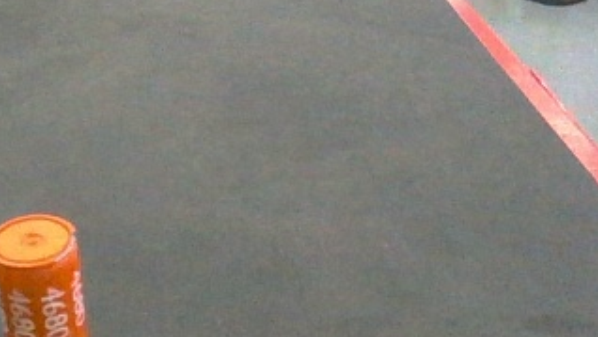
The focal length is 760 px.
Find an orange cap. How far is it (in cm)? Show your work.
Location: (38, 296)
Opposite edges: (1, 306), (82, 291)
Size in pixels = sqrt((82 - 1)^2 + (306 - 291)^2) = 82 px
Real size: about 4.1 cm
Distance = focal length * real size / size in pixels = 760 * 4.1 / 82 = 38.0 cm
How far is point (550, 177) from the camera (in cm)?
64.4
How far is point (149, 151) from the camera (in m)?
0.670
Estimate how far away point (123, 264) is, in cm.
51.3
